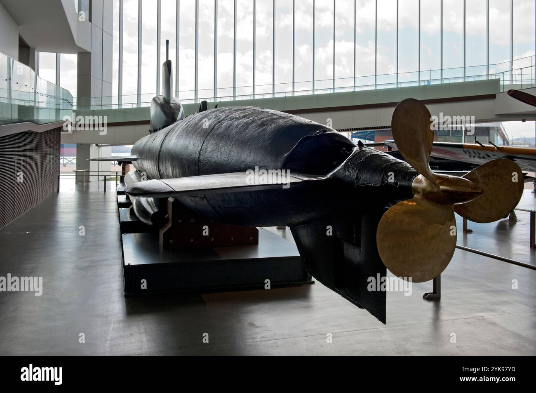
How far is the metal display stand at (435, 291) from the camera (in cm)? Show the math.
Edges: (437, 275), (437, 301)
Actual size: about 33.4 cm
Size in pixels = 301 - 275 = 26 px
Focal length: about 420 px
Distance from the camera = focal length * actual size / size in pixels = 420 * 33.4 / 26 = 539.5 cm
